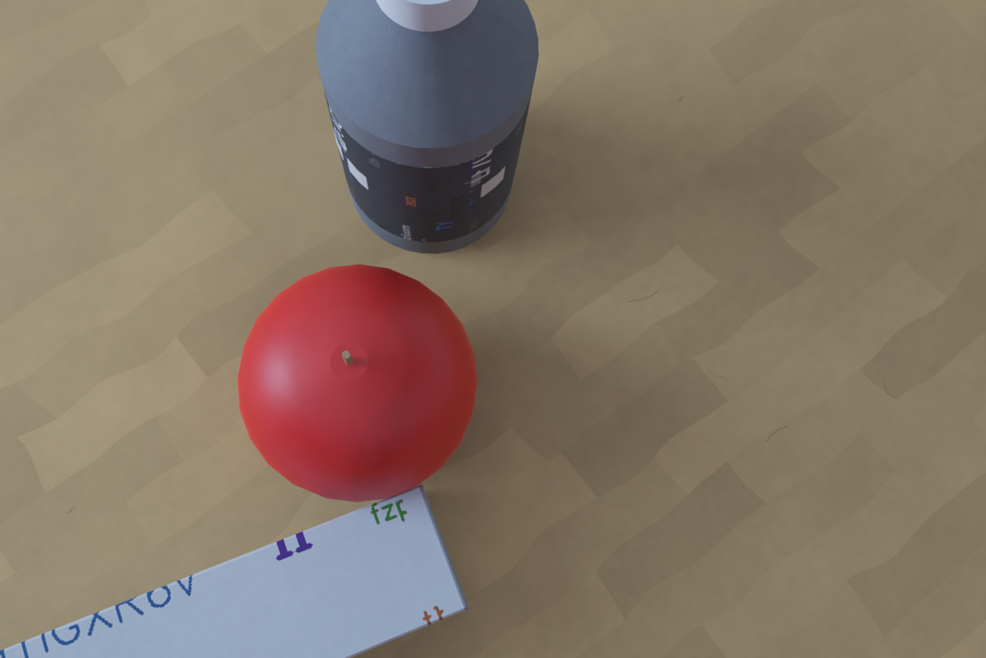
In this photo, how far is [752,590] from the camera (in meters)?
0.352

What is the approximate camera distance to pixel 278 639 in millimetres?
302

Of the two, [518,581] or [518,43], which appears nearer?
[518,43]

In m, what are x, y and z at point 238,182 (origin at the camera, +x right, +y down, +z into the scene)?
(-0.105, -0.060, 0.377)

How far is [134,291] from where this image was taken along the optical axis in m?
0.364

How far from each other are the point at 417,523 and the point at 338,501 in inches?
1.95

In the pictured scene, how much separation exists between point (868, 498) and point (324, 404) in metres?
0.221

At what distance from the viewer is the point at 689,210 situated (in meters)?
0.386

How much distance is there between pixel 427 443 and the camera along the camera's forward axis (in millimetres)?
296

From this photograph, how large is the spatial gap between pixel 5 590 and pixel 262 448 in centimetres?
12.4

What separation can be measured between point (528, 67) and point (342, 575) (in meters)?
0.177

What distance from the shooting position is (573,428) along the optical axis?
362 mm

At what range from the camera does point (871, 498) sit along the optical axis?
36.3 centimetres

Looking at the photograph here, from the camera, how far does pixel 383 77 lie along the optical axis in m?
0.263

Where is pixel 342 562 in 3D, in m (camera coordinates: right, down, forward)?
(-0.051, 0.079, 0.309)

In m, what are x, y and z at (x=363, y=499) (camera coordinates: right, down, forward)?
(-0.044, 0.058, 0.308)

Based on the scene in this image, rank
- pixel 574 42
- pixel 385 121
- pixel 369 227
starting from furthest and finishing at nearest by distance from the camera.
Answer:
1. pixel 574 42
2. pixel 369 227
3. pixel 385 121

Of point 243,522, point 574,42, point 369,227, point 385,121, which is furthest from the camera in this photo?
point 574,42

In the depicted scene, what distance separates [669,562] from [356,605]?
123mm

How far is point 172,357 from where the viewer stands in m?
0.359

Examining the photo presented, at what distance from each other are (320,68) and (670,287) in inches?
6.81

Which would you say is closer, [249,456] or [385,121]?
[385,121]
